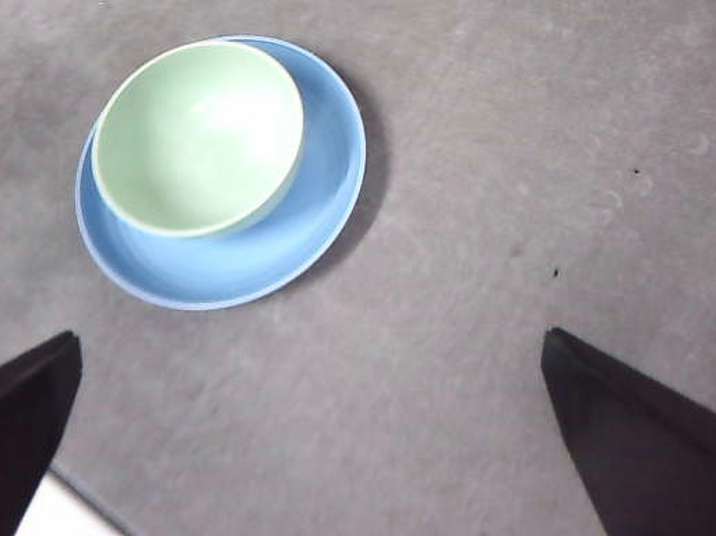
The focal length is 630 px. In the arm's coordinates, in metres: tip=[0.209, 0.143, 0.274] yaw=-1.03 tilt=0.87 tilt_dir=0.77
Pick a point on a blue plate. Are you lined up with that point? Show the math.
Blue plate: pixel (211, 271)
Where the gripper would land if it went straight down: (430, 457)
Error right in the picture ≈ -0.129 m
Error up in the picture ≈ 0.110 m
Picture right, in the arm's axes = (cos(yaw), sin(yaw)) = (cos(-1.03), sin(-1.03)) = (0.515, -0.857)
Picture up, in the arm's axes = (-sin(yaw), cos(yaw)) = (0.857, 0.515)
Move = error right × picture right + error up × picture up = -0.129 × (0.515, -0.857) + 0.110 × (0.857, 0.515) = (0.028, 0.167) m
Target = tip + move = (0.209, 0.143) + (0.028, 0.167) = (0.237, 0.310) m
Distance to move = √(0.028² + 0.167²) = 0.169 m
Lined up (within 0.02 m)? 0.169 ≥ 0.02, so no
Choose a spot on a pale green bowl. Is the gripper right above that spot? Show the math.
Pale green bowl: pixel (198, 134)
Where the gripper would land if it went straight down: (430, 457)
Error right in the picture ≈ -0.140 m
Error up in the picture ≈ 0.206 m
Picture right, in the arm's axes = (cos(yaw), sin(yaw)) = (cos(-1.03), sin(-1.03)) = (0.515, -0.857)
Picture up, in the arm's axes = (-sin(yaw), cos(yaw)) = (0.857, 0.515)
Move = error right × picture right + error up × picture up = -0.140 × (0.515, -0.857) + 0.206 × (0.857, 0.515) = (0.104, 0.226) m
Target = tip + move = (0.209, 0.143) + (0.104, 0.226) = (0.313, 0.369) m
Distance to move = √(0.104² + 0.226²) = 0.249 m
Lined up (within 0.02 m)? 0.249 ≥ 0.02, so no
